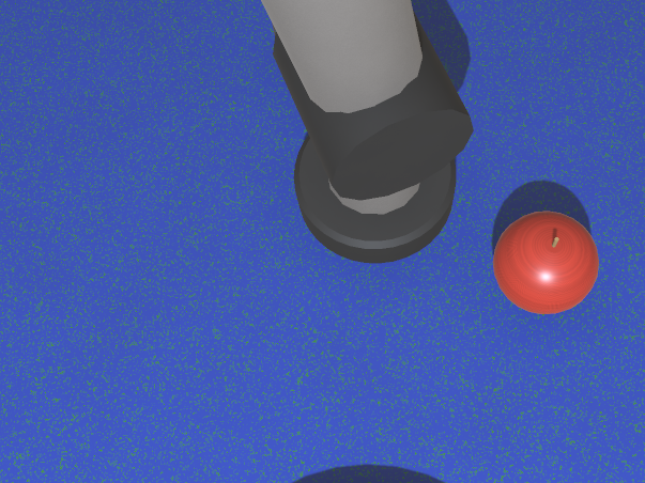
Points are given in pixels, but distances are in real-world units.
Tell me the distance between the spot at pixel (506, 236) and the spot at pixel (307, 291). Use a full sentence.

The distance of the spot at pixel (506, 236) from the spot at pixel (307, 291) is about 14.0 centimeters.

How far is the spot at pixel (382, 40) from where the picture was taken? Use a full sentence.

Along the camera's viewing axis, the spot at pixel (382, 40) is 37.3 centimeters out.

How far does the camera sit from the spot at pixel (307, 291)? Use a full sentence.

The estimated depth of the spot at pixel (307, 291) from the camera is 57.0 centimeters.

